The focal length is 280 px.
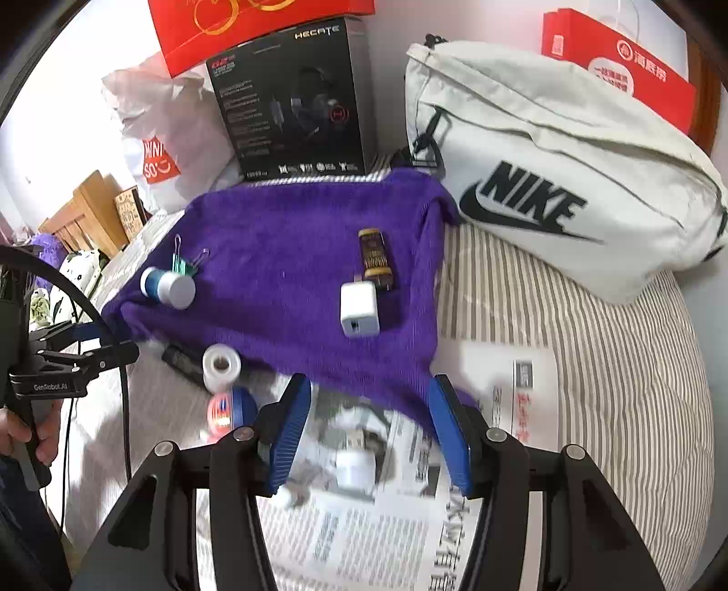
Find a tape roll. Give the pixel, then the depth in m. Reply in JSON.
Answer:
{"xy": [221, 364], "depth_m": 0.177}

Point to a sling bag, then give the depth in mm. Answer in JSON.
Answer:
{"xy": [569, 182], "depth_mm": 163}

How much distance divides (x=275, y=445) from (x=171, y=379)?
20.9 cm

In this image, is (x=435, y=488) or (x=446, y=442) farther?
(x=435, y=488)

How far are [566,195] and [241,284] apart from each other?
1.000 ft

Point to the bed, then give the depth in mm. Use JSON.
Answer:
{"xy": [569, 328], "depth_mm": 197}

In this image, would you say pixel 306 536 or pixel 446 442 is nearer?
pixel 446 442

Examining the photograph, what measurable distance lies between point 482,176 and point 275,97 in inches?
11.19

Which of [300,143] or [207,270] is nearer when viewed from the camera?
[207,270]

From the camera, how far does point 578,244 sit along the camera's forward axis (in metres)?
0.186

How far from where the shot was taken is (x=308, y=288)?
0.797 feet

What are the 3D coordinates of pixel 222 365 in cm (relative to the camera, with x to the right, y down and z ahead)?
(-10.6, 4.1, 17.8)

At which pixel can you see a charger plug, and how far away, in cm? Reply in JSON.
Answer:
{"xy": [360, 309], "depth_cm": 19.1}

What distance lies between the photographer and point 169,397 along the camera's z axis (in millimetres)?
195

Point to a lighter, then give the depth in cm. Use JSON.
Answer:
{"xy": [376, 259], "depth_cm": 24.1}

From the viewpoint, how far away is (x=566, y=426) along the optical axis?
151 millimetres

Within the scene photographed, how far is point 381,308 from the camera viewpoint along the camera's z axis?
0.223m

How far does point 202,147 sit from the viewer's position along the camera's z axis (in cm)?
31.5

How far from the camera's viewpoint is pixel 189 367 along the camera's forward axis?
0.651 feet

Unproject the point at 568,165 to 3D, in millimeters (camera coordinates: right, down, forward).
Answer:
(158, -115, 161)

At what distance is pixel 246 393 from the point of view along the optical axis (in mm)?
179

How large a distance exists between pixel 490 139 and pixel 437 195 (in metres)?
0.077
